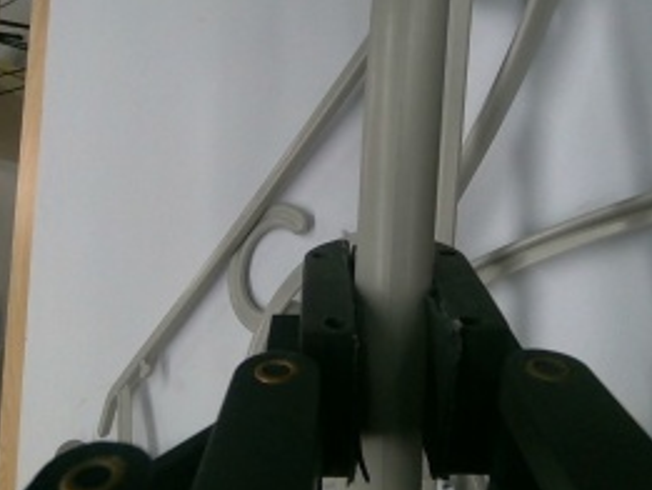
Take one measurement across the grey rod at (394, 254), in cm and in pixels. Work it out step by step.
Actual span ≈ 1.2 cm
Opposite edges: (358, 253), (431, 257)
Span in pixels = √((431 − 358)² + (257 − 253)²) = 73 px
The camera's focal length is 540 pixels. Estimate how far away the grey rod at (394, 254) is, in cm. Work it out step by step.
Depth = focal length × actual span / span in pixels = 540 × 1.2 / 73 = 8.9 cm
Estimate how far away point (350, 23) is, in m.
0.259
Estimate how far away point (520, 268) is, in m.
0.186
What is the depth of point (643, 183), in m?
0.170
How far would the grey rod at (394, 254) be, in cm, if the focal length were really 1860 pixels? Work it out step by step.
Depth = focal length × actual span / span in pixels = 1860 × 1.2 / 73 = 30.6 cm
